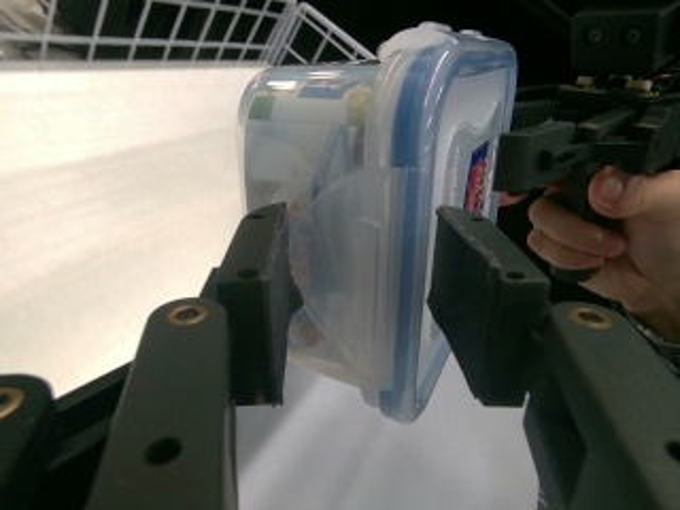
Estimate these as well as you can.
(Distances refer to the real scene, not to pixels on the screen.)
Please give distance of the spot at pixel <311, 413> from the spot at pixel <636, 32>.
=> roughly 348 millimetres
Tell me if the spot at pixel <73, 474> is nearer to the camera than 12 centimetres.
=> yes
